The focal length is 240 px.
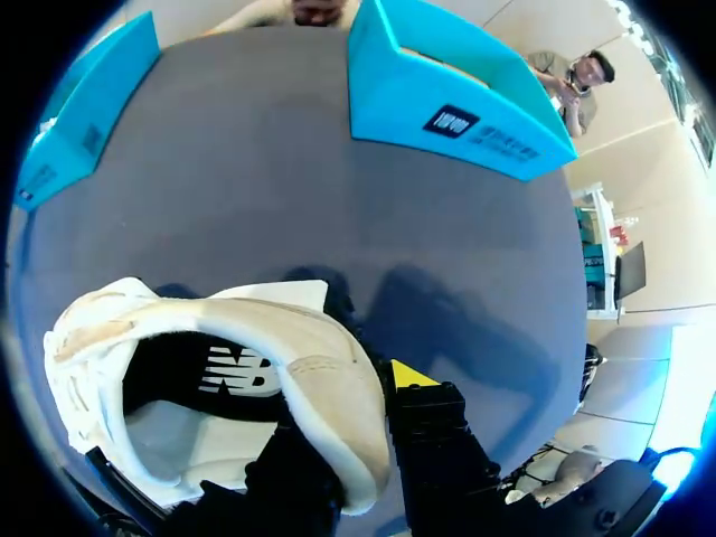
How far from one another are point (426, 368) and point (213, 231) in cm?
28.6

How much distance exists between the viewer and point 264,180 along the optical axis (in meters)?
0.221

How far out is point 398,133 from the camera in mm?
256

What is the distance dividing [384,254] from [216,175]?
21.4cm

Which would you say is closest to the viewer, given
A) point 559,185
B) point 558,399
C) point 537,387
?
point 537,387

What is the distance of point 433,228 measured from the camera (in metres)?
0.287

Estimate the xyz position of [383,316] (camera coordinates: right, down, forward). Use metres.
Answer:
(0.010, 0.044, 0.253)

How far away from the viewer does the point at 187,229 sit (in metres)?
0.187

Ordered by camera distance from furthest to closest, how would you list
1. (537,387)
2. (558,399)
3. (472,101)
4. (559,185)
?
(559,185) > (558,399) > (537,387) > (472,101)

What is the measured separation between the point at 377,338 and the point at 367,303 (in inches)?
1.55

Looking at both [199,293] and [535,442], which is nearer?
[199,293]

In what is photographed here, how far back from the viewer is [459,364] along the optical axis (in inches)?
11.14

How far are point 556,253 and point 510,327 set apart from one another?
24.3 centimetres

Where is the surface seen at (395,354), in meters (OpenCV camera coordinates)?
(0.024, 0.088, 0.253)

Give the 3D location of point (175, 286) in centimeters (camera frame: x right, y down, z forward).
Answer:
(-20.4, 1.2, 17.7)

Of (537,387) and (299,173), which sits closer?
(299,173)

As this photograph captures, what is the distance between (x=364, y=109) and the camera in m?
0.214

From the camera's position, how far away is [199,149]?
193 mm

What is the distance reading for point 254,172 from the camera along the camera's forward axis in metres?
0.217

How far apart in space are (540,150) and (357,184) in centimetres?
29.4

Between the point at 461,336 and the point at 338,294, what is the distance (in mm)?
170

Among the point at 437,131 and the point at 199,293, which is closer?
the point at 199,293

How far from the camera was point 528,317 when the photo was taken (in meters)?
0.345
